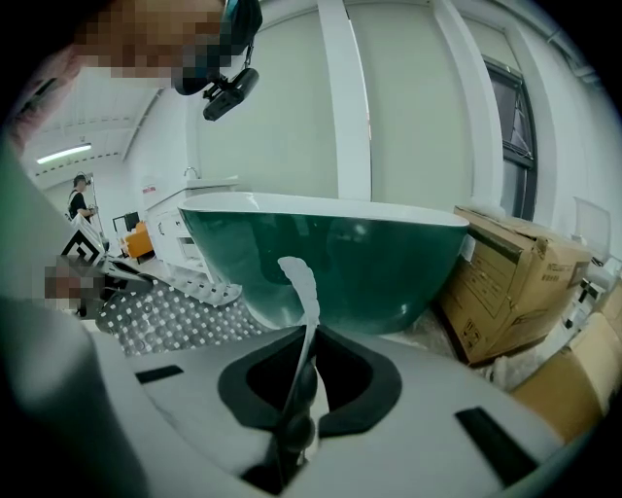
1. Estimate how far from the lens pixel column 316, row 124 is. Give it in inches.
The depth is 35.8 inches.
2. Give me the depth of pixel column 227, row 145. Give it in inches.
It's about 45.7 inches away.
3. Order pixel column 365, row 211 and pixel column 247, row 180 by distance to the camera: which is closest?
That's pixel column 365, row 211.
4. Can you measure pixel column 247, row 180 to pixel column 213, row 169? Give it in inches.
20.4 inches
5. i need the depth for pixel column 213, row 169
Give it in inches.
It's 51.7 inches away.
6. Depth estimate for pixel column 240, row 156, please. Give it in inches.
I'd say 46.3 inches.
7. Camera-to-pixel column 257, row 173 range? Give it in inches.
Maybe 47.4 inches.
